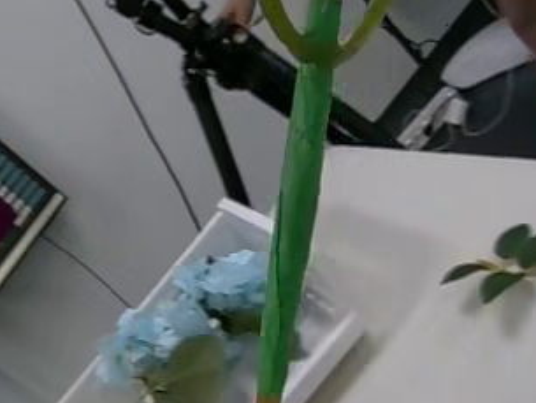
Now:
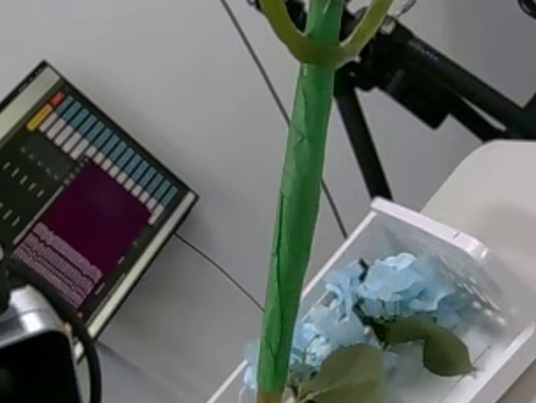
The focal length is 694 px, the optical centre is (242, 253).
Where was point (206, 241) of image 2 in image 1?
[74, 243]
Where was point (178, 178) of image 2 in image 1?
[45, 180]
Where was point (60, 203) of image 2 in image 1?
out of view
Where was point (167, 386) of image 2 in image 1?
[37, 390]
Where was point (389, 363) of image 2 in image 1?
[232, 352]
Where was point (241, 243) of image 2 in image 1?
[111, 245]
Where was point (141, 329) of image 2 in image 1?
[8, 334]
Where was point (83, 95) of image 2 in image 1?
out of view
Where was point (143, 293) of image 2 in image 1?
[9, 296]
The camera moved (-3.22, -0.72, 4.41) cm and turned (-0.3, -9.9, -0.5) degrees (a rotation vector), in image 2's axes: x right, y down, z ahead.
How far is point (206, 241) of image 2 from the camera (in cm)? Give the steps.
Same point in image 1: (74, 243)
Lens distortion: small
With the camera's turn undone = (74, 243) rotated by (0.3, 9.9, 0.5) degrees = (197, 239)
Shift in x = 197 - 206 = -9 px, too small to triangulate
Depth ~ 232.9 cm
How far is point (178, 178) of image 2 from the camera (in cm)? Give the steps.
Same point in image 1: (45, 180)
Lens distortion: small
With the camera's turn undone = (45, 180) rotated by (0.3, 9.9, 0.5) degrees = (170, 178)
Shift in x = 170 - 178 = -8 px, too small to triangulate
Depth ~ 219.6 cm
